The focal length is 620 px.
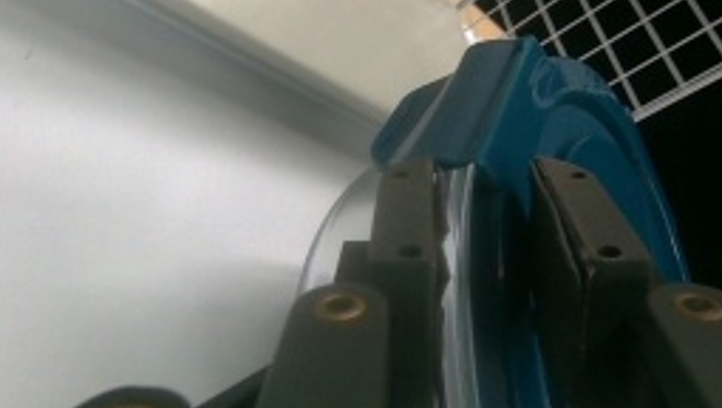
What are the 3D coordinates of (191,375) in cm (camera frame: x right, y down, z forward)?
(-4.5, 4.5, 17.1)

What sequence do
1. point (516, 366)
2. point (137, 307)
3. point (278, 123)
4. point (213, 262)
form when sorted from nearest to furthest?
point (516, 366)
point (137, 307)
point (213, 262)
point (278, 123)

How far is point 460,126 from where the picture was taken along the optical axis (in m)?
0.124

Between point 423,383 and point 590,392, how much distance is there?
0.072 ft

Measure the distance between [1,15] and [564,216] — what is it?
0.166 m

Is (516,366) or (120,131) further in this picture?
(120,131)

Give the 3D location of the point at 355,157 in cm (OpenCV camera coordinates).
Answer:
(-0.2, -2.1, 27.7)

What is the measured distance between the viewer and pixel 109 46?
200mm

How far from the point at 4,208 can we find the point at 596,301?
0.457 ft

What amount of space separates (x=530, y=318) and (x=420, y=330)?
0.086ft

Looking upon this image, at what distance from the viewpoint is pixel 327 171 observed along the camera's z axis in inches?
10.11

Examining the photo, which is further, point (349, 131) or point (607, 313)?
point (349, 131)

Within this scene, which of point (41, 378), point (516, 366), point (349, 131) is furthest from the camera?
point (349, 131)

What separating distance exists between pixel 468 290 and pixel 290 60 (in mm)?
181

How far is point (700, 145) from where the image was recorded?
118.9 centimetres

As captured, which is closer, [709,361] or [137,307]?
[709,361]

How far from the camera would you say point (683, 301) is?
6.8cm

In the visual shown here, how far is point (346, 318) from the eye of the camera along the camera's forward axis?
0.227 feet

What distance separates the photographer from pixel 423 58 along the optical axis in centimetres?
35.1

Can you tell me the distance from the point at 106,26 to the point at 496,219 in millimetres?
159

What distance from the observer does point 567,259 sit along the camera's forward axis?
80 millimetres

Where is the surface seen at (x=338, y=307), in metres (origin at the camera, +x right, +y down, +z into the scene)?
(-0.002, 0.012, 0.073)

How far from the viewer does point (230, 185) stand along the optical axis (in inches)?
8.39
